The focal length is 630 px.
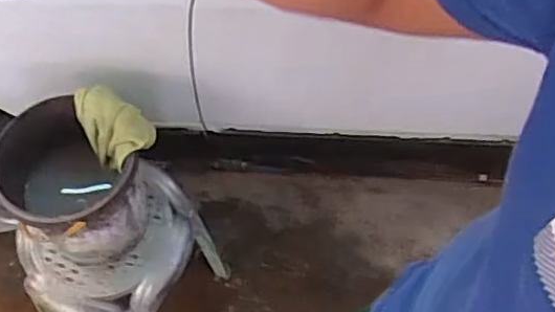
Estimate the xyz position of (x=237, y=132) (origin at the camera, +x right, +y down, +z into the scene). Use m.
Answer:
(-0.076, -0.044, 1.187)

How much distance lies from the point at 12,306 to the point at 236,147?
692mm

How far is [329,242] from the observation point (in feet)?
5.239

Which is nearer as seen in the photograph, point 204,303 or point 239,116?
point 239,116

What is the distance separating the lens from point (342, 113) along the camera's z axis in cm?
111.3

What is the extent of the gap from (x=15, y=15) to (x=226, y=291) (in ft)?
2.655

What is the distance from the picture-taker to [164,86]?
3.588ft

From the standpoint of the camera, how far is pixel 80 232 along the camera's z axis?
0.963 metres

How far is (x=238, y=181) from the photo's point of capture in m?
1.639

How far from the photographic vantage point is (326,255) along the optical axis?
157.6 cm

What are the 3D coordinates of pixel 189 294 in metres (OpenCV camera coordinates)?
(-0.208, 0.326, 1.480)

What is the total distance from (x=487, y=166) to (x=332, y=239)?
46.1cm

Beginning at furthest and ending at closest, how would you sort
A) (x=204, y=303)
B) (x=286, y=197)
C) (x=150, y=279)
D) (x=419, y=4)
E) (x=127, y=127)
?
(x=286, y=197) → (x=204, y=303) → (x=150, y=279) → (x=127, y=127) → (x=419, y=4)

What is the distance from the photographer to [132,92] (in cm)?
110.9

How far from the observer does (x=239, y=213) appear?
5.187ft

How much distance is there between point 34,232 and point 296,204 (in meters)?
0.791

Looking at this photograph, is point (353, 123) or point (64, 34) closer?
point (64, 34)

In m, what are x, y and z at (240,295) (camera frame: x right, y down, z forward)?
(-0.088, 0.328, 1.490)

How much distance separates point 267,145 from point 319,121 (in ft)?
0.397

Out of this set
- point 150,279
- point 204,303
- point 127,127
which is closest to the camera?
point 127,127

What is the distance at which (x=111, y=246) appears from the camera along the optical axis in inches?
40.96

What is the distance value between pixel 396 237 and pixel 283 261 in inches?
11.19

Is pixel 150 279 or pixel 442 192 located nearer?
pixel 150 279
